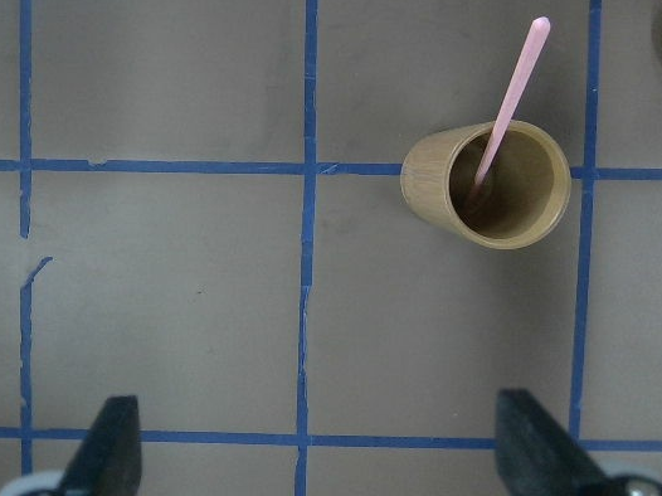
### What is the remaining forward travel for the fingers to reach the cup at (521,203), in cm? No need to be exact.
Roughly 27 cm ahead of the tips.

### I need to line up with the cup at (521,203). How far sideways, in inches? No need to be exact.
7 in to the right.

